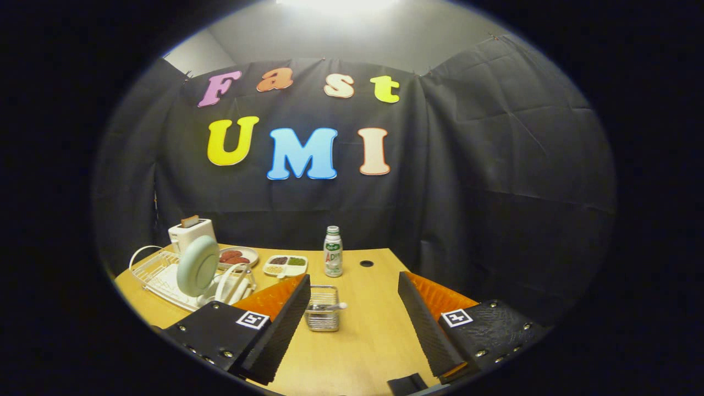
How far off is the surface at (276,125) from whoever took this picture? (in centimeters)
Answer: 78.9 cm.
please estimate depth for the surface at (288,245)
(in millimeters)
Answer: 868 mm.
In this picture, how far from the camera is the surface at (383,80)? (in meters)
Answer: 0.880 m.
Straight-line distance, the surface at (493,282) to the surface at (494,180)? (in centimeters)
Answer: 47.1 cm.
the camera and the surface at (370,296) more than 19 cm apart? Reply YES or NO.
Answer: YES.
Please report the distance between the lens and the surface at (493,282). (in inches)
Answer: 19.5 in.
